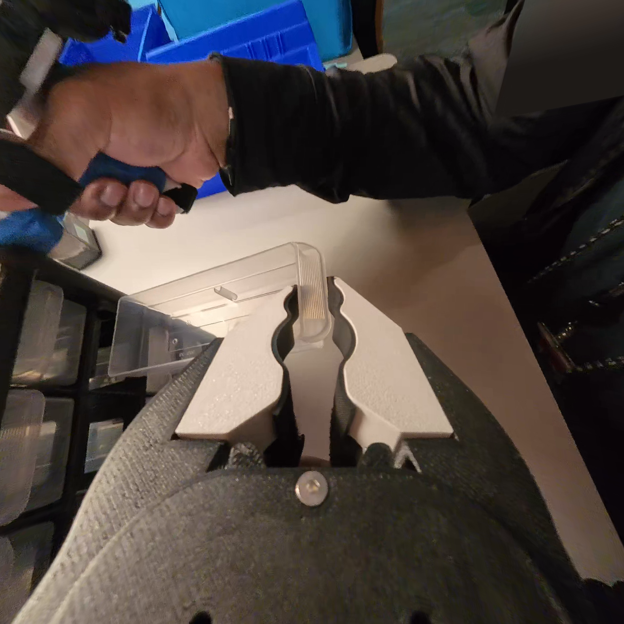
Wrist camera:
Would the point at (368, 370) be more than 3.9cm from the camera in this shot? yep
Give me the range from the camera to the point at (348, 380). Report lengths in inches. 3.1in
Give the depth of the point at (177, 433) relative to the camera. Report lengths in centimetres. 6.4cm
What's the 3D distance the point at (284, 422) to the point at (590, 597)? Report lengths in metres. 0.268m
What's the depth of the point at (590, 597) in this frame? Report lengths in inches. 7.7in
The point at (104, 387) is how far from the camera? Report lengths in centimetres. 17.1cm
